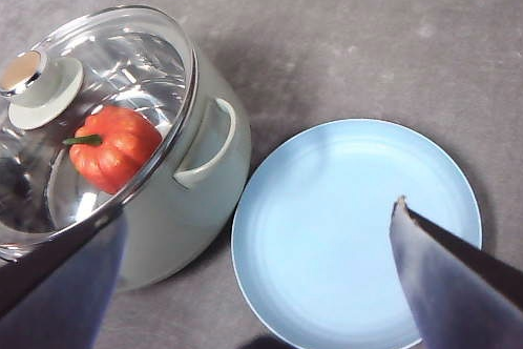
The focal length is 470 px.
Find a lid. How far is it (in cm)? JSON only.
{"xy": [18, 188], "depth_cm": 44.0}
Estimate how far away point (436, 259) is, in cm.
10.4
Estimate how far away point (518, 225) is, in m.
0.358
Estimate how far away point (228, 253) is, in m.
0.437
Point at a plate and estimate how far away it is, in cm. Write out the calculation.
Pixel: (315, 267)
Edge pixels: (283, 339), (416, 133)
Apparent size = √((416 − 283)² + (339 − 133)²) = 245 px
Real size ≈ 19.8 cm
Distance from the camera = focal length × real size / apparent size = 470 × 19.8 / 245 = 38.0 cm
